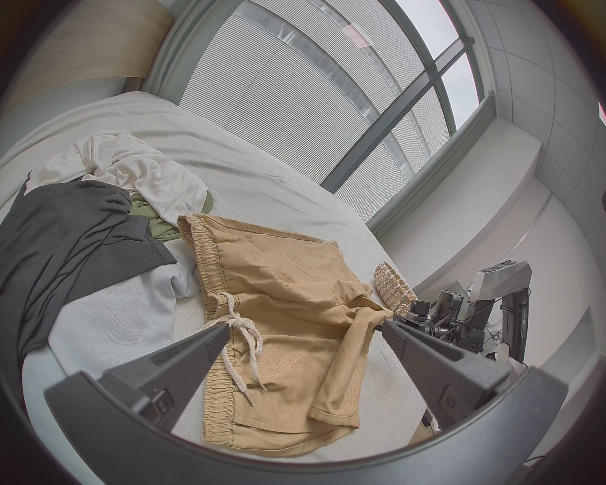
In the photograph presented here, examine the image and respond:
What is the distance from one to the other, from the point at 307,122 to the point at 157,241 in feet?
4.189

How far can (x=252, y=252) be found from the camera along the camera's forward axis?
0.230 meters

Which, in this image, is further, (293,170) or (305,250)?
(293,170)

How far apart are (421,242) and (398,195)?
0.644 meters

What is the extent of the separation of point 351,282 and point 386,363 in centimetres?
23.0

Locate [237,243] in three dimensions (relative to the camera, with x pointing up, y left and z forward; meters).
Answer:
(0.000, 0.094, 0.228)

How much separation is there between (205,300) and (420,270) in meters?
2.152

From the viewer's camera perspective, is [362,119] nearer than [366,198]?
Yes

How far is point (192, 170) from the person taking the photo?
0.340 m

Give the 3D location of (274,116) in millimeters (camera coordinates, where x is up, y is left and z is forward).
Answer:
(883, 191, 951)

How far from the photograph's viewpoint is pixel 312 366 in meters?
0.221

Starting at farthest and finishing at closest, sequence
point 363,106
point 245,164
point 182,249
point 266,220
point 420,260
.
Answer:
point 420,260
point 363,106
point 245,164
point 266,220
point 182,249

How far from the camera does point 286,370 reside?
18.6cm

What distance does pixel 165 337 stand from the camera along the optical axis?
12.8 centimetres

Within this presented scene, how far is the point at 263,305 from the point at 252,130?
1.186 m

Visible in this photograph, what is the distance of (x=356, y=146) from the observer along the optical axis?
4.183 ft

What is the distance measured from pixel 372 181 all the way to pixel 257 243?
1545 mm

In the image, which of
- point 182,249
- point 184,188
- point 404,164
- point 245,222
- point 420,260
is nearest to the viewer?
point 182,249

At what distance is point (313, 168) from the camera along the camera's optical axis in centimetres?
134.5

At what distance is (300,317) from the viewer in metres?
0.257

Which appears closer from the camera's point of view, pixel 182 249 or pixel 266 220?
pixel 182 249

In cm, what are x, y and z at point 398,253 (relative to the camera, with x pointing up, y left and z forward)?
(-12.6, -122.1, 188.7)

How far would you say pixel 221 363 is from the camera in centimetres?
14.3
